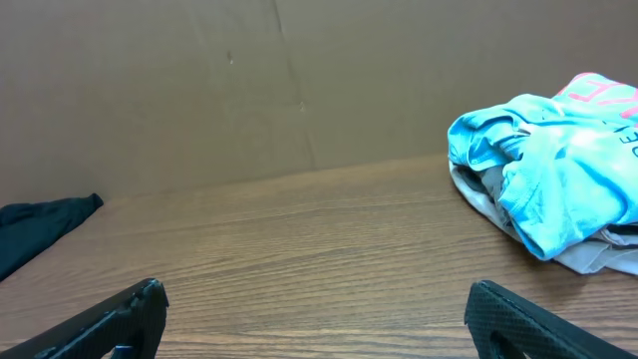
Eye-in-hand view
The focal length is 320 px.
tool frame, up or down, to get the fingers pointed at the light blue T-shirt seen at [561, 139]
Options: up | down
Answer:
down
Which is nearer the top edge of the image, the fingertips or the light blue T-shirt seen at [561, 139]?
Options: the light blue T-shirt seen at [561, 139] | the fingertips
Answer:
the light blue T-shirt seen at [561, 139]
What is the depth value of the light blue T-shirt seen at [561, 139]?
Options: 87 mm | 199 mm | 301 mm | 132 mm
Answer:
301 mm
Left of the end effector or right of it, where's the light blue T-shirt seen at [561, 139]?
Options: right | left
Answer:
right
